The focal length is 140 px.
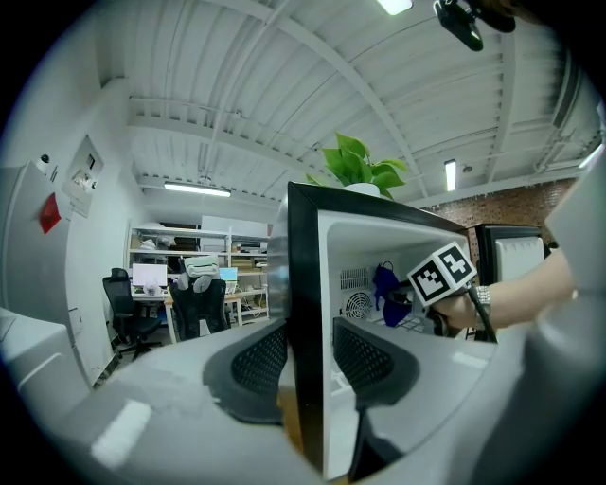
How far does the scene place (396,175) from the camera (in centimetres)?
26.0

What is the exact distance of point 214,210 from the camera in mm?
3350

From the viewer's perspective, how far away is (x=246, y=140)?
1.692 meters

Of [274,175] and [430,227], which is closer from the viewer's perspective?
[430,227]

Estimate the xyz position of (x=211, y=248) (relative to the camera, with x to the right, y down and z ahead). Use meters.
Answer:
(-2.423, 0.049, 3.183)

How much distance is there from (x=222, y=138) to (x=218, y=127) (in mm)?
305

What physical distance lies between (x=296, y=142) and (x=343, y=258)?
2.219 metres

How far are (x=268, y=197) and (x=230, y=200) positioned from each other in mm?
966

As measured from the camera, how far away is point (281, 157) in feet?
6.807

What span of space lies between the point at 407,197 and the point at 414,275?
4.281 metres

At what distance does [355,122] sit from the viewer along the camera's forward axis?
1.483m

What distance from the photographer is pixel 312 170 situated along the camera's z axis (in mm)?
2507

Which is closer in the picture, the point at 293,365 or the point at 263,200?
the point at 293,365

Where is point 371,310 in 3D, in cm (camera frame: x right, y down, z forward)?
(16.7, 16.9, 34.5)

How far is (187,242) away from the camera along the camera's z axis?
332.2 cm

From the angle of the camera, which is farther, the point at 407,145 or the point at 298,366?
the point at 407,145

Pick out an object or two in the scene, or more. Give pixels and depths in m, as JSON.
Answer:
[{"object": "cloth", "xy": [387, 283], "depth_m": 0.326}]

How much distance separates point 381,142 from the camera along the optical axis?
5.833 ft
